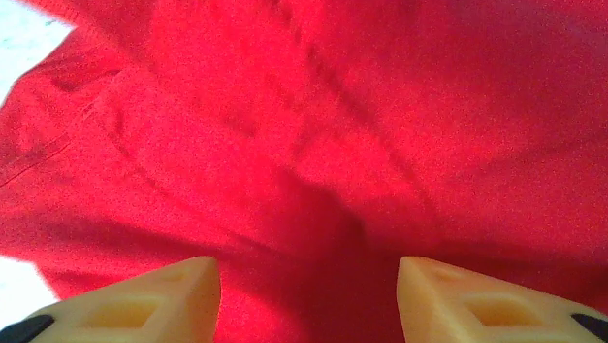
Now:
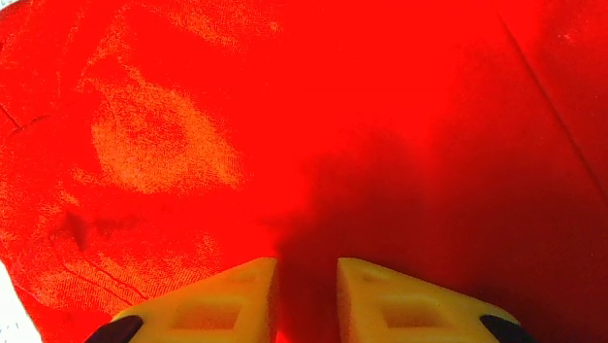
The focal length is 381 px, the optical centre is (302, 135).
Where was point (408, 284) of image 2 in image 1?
on the gripper
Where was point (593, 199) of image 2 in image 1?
out of view
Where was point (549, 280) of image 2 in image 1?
out of view
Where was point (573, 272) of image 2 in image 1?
out of view
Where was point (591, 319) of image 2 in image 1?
out of view
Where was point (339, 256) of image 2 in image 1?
on the gripper
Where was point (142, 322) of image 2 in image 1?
on the gripper
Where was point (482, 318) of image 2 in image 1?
on the gripper
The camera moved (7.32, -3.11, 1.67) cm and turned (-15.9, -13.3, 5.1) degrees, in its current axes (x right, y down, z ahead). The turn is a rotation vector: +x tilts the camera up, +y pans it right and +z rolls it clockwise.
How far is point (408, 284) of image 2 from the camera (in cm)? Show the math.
Match in image 1: it moves with the camera, so can't triangulate
Estimated depth ≈ 7.4 cm
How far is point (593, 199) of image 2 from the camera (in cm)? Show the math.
Match in image 1: out of view, so can't triangulate
Estimated depth ≈ 7.2 cm
